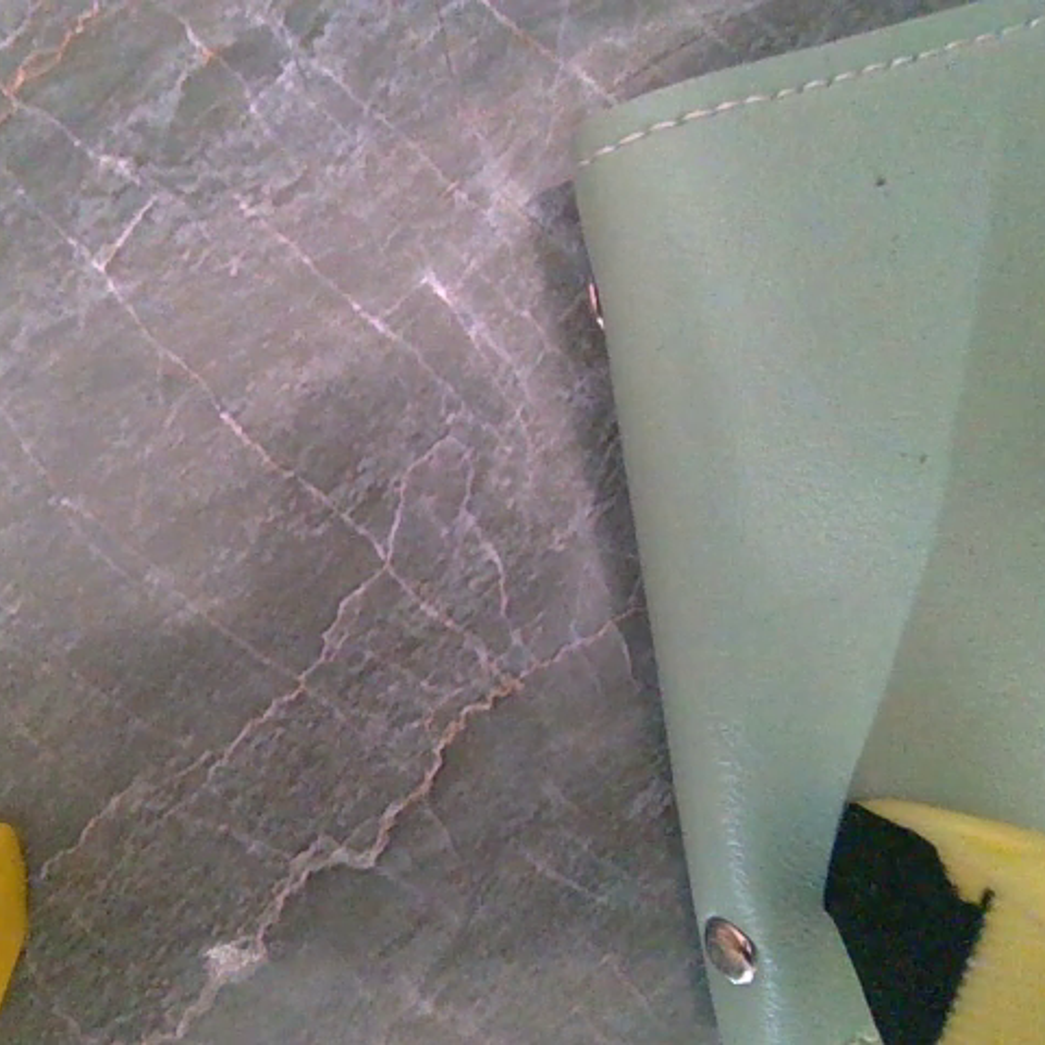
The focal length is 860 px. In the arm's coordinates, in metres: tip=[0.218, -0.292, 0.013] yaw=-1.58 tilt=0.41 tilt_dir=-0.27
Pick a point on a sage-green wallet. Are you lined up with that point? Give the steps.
Sage-green wallet: at (856, 240)
Spot straight below the gripper: (425, 824)
Offset right in the image ≈ 0.040 m
Offset up in the image ≈ 0.061 m
Image right, in the arm's axes = (cos(yaw), sin(yaw)) = (cos(-1.58), sin(-1.58)) = (-0.009, -1.000)
Image up, in the arm's axes = (-sin(yaw), cos(yaw)) = (1.000, -0.009)
Move = offset right × image right + offset up × image up = 0.040 × (-0.009, -1.000) + 0.061 × (1.000, -0.009) = (0.061, -0.041) m
Target = tip + move = (0.218, -0.292) + (0.061, -0.041) = (0.279, -0.333) m
Length of the move = √(0.061² + (-0.041)²) = 0.073 m
Lined up (within 0.02 m)? 0.073 ≥ 0.02, so no
